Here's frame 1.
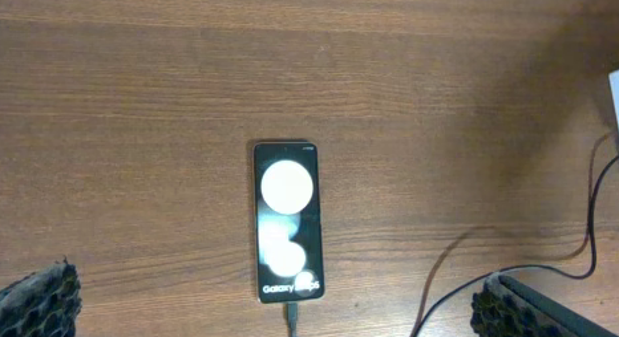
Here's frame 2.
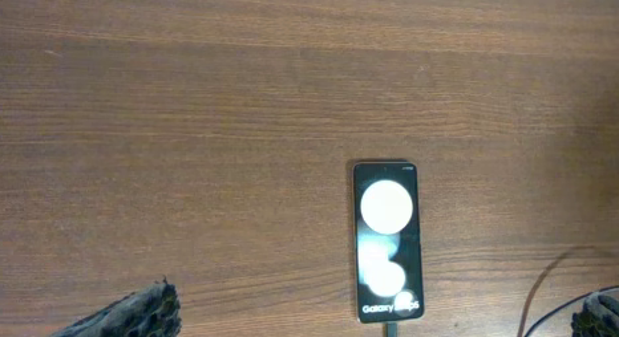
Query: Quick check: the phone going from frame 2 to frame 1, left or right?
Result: left
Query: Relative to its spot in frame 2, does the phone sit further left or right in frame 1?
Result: left
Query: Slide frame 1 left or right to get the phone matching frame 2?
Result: right
